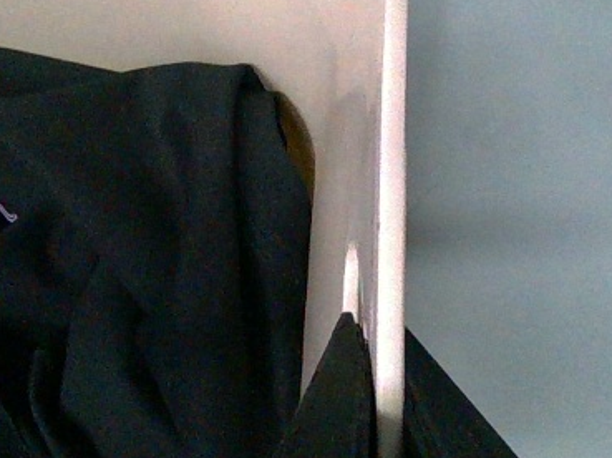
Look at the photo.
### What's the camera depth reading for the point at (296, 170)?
Maybe 20.0 cm.

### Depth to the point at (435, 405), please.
It's 7.7 cm away.

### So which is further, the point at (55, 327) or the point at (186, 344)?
That's the point at (55, 327).

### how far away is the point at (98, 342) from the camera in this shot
20.0 cm.

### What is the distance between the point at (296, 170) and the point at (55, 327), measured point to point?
roughly 9.9 cm

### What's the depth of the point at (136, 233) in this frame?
Around 20.2 cm.

